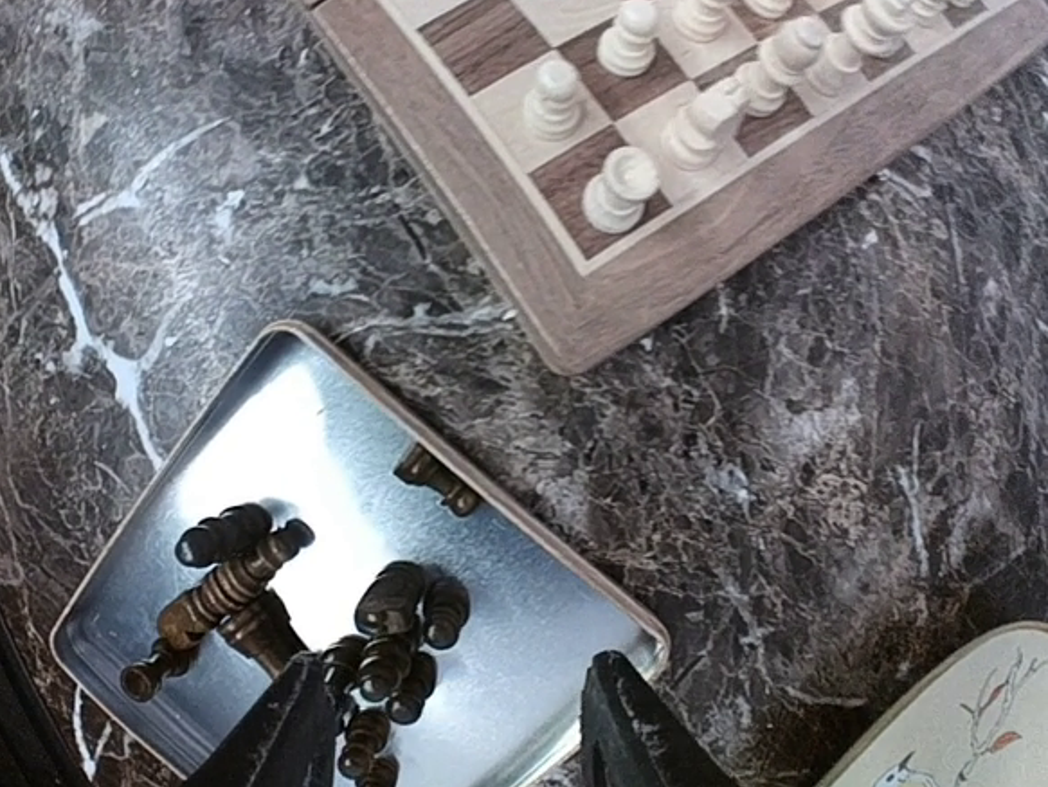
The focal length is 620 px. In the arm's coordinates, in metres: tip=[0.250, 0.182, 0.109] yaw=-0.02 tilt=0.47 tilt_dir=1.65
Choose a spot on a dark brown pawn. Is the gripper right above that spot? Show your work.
Dark brown pawn: pixel (445, 602)
Spot straight below the gripper: (473, 541)
Offset right in the image ≈ -0.009 m
Offset up in the image ≈ -0.018 m
Image right, in the arm's axes = (cos(yaw), sin(yaw)) = (cos(-0.02), sin(-0.02)) = (1.000, -0.020)
Image up, in the arm's axes = (-sin(yaw), cos(yaw)) = (0.020, 1.000)
Move = offset right × image right + offset up × image up = -0.009 × (1.000, -0.020) + (-0.018) × (0.020, 1.000) = (-0.009, -0.018) m
New position = tip + move = (0.250, 0.182) + (-0.009, -0.018) = (0.241, 0.164) m
Distance to move = √((-0.009)² + (-0.018)²) = 0.02012 m
Lined up (within 0.02 m)? 0.02012 ≥ 0.02, so no
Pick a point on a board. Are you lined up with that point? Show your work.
Board: pixel (442, 26)
Spot straight below the gripper: (473, 541)
Offset right in the image ≈ -0.008 m
Offset up in the image ≈ 0.159 m
Image right, in the arm's axes = (cos(yaw), sin(yaw)) = (cos(-0.02), sin(-0.02)) = (1.000, -0.020)
Image up, in the arm's axes = (-sin(yaw), cos(yaw)) = (0.020, 1.000)
Move = offset right × image right + offset up × image up = -0.008 × (1.000, -0.020) + 0.159 × (0.020, 1.000) = (-0.005, 0.159) m
New position = tip + move = (0.250, 0.182) + (-0.005, 0.159) = (0.245, 0.341) m
Distance to move = √((-0.005)² + 0.159²) = 0.159 m
Lined up (within 0.02 m)? 0.159 ≥ 0.02, so no
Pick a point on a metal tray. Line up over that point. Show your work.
Metal tray: pixel (301, 436)
Spot straight below the gripper: (473, 541)
Offset right in the image ≈ -0.056 m
Offset up in the image ≈ 0.033 m
Image right, in the arm's axes = (cos(yaw), sin(yaw)) = (cos(-0.02), sin(-0.02)) = (1.000, -0.020)
Image up, in the arm's axes = (-sin(yaw), cos(yaw)) = (0.020, 1.000)
Move = offset right × image right + offset up × image up = -0.056 × (1.000, -0.020) + 0.033 × (0.020, 1.000) = (-0.055, 0.034) m
New position = tip + move = (0.250, 0.182) + (-0.055, 0.034) = (0.195, 0.216) m
Distance to move = √((-0.055)² + 0.034²) = 0.065 m
Lined up to begin with (within 0.02 m)? 0.065 ≥ 0.02, so no
